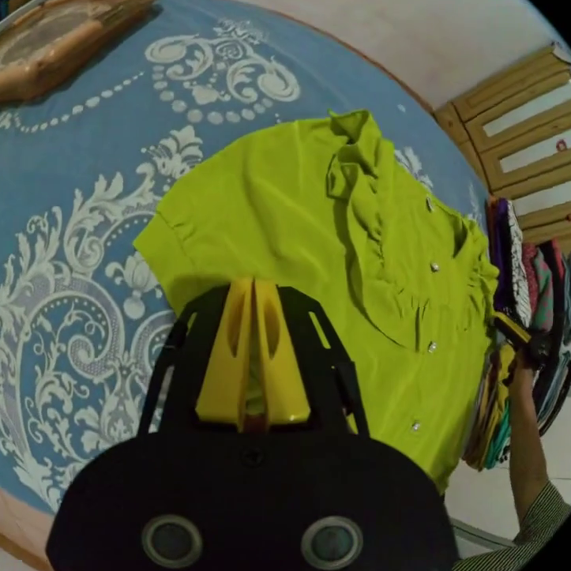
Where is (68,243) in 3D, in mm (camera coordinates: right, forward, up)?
(-225, 158, 46)

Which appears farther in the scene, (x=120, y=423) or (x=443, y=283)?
(x=443, y=283)

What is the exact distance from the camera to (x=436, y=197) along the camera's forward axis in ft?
1.536

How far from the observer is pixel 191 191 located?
210 millimetres

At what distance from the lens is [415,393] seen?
14.21 inches

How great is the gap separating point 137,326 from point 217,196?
0.530ft

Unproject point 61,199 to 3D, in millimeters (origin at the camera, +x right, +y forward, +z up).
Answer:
(-245, 153, 100)

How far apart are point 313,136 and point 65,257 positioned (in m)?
0.349

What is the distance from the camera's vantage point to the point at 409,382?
1.158 feet

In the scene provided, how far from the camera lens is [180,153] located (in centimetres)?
22.0

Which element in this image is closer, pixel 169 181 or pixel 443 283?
pixel 169 181

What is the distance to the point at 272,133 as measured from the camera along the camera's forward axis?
22.4 cm

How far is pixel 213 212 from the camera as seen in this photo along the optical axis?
220mm

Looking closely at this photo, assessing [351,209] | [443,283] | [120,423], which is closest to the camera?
[120,423]

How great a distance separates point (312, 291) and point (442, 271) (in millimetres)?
358

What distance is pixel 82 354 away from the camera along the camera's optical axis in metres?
0.156

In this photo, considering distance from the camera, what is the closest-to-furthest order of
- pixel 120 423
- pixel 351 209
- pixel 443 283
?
pixel 120 423 < pixel 351 209 < pixel 443 283

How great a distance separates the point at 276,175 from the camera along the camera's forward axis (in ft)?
0.803

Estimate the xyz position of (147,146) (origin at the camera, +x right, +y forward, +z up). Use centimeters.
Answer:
(-16.0, 20.2, 17.0)

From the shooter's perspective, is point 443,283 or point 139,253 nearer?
point 139,253

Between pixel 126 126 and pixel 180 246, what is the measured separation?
0.186 metres

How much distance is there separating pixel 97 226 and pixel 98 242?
0.062 feet
